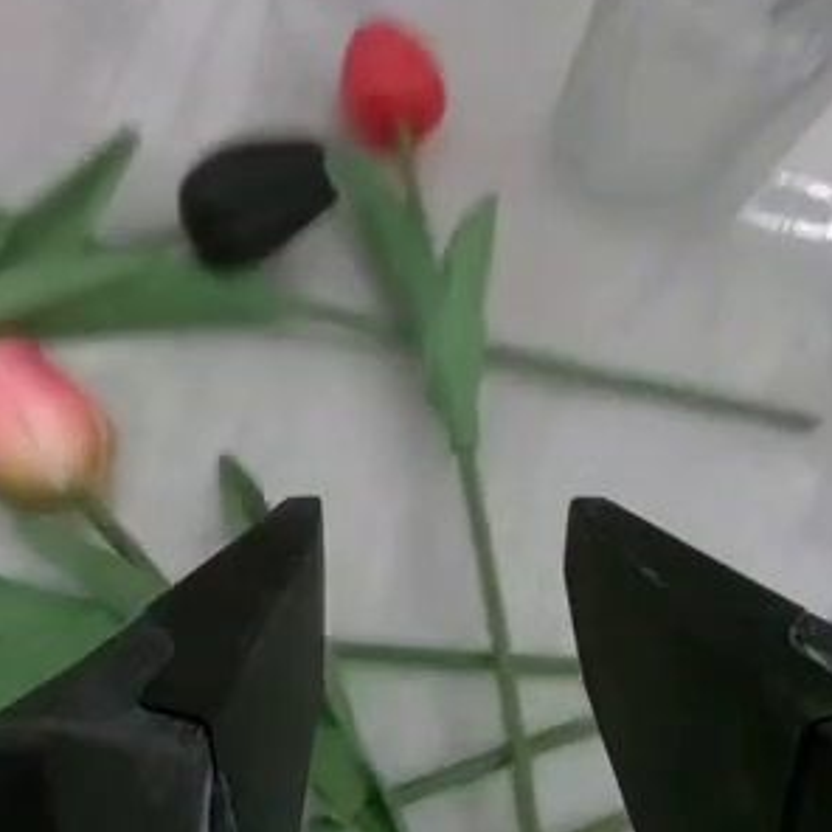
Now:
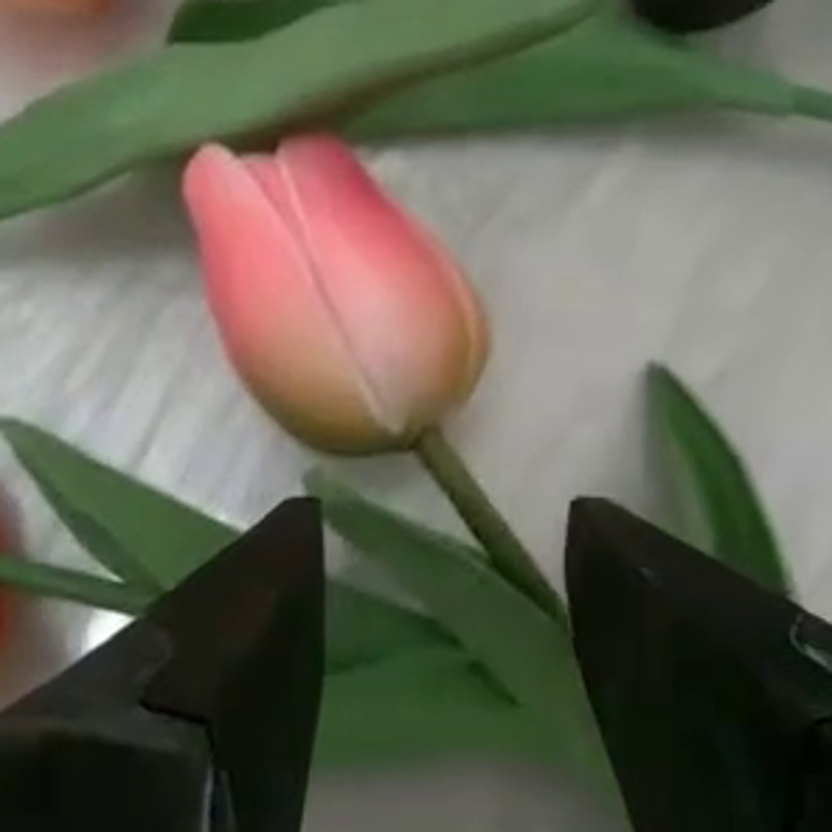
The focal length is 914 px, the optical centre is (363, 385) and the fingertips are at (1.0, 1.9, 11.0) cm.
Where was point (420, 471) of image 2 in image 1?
[84, 519]
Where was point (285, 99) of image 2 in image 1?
out of view
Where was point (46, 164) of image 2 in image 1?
out of view
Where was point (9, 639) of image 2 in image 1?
out of view
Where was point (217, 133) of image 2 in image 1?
out of view
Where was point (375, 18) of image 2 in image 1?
[49, 269]
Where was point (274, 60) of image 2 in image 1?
out of view
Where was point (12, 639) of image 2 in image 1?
out of view
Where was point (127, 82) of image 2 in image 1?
out of view
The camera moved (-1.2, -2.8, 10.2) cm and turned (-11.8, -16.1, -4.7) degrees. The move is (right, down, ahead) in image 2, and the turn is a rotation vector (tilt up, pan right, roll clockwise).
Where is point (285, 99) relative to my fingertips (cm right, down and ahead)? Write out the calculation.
In image 1: out of view, so can't triangulate
Depth ≈ 12.2 cm
Right of the camera = (x - centre x) * depth / focal length = (285 - 363) * 12.2 / 914 = -1.0 cm
Down from the camera = (y - centre y) * depth / focal length = (99 - 385) * 12.2 / 914 = -3.8 cm
Offset = (right, down, depth) - fingertips = (-1.0, -3.8, 12.2) - (1.0, 1.9, 11.0) = (-2.0, -5.7, 1.2) cm
Between the fingers? no
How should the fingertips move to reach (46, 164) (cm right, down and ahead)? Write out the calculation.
In image 1: out of view, so can't triangulate
Depth ≈ 12.5 cm
Right of the camera = (x - centre x) * depth / focal length = (46 - 363) * 12.5 / 914 = -4.3 cm
Down from the camera = (y - centre y) * depth / focal length = (164 - 385) * 12.5 / 914 = -3.0 cm
Offset = (right, down, depth) - fingertips = (-4.3, -3.0, 12.5) - (1.0, 1.9, 11.0) = (-5.3, -4.9, 1.5) cm
Between the fingers? no
